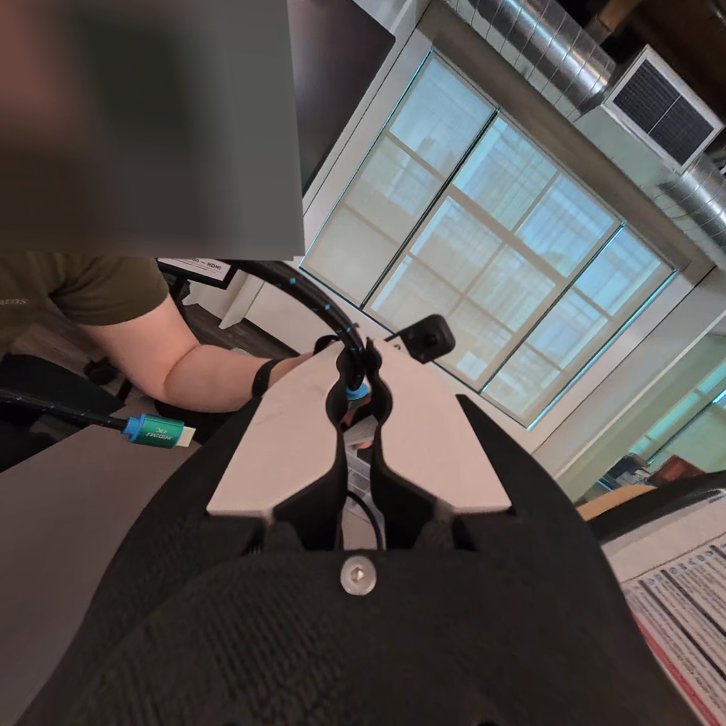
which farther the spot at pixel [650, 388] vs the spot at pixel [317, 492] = The spot at pixel [650, 388]
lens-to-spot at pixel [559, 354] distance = 3.16 m
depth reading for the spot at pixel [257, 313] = 2.96 m
